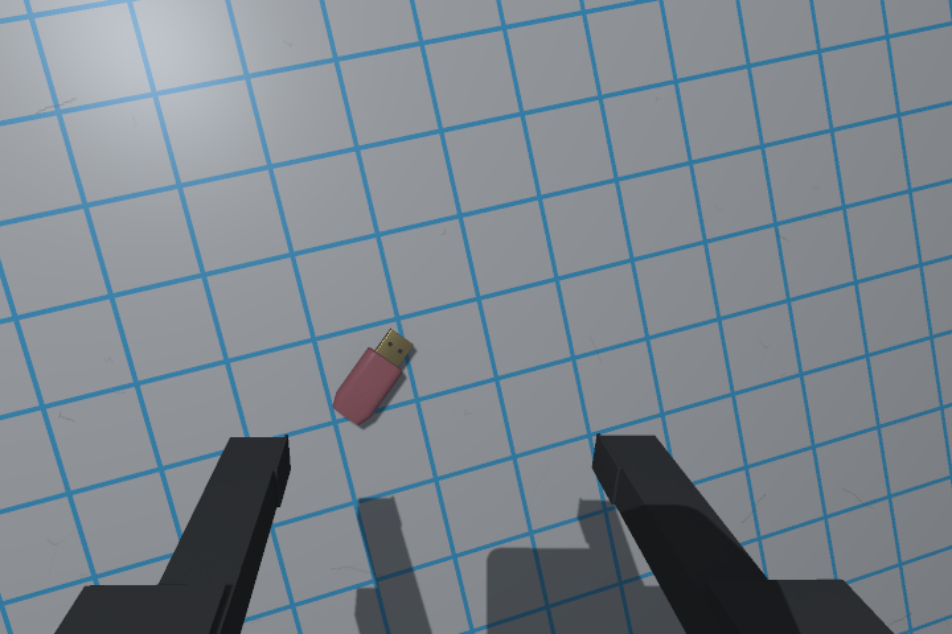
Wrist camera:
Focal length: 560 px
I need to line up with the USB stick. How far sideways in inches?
left: 0.8 inches

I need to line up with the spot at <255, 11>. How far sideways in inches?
left: 2.7 inches

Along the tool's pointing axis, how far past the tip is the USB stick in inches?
3.6 inches

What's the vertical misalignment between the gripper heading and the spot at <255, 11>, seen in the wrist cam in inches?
up: 4.6 inches

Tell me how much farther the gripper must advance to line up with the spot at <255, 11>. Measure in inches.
5.6 inches

